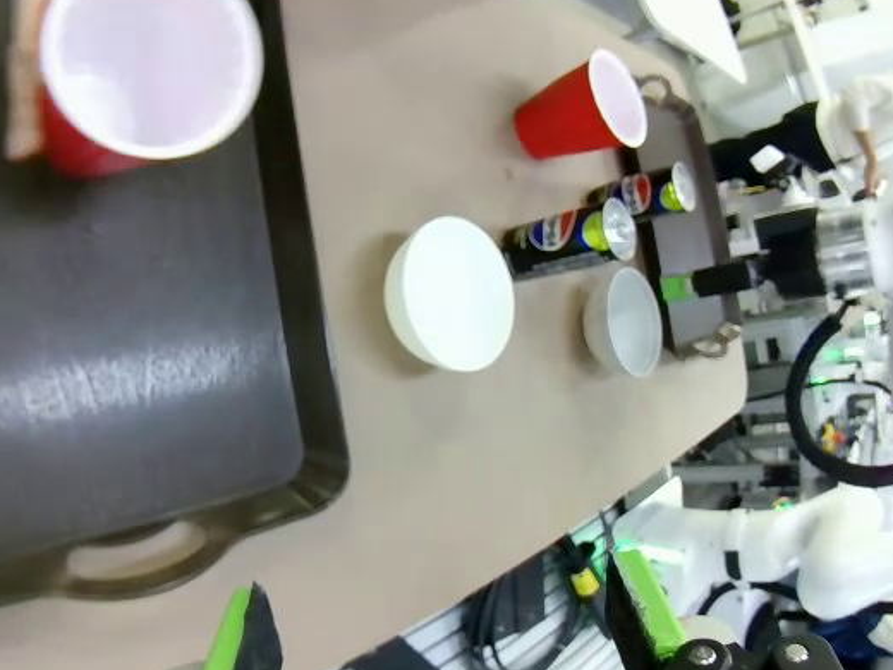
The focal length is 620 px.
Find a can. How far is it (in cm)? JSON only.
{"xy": [584, 237], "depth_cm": 48.5}
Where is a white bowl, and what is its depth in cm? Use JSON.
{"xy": [447, 286], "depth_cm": 44.3}
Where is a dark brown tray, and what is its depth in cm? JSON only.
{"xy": [95, 358], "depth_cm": 31.5}
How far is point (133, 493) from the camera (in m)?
0.32
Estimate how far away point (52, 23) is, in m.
0.21
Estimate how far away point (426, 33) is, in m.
0.53
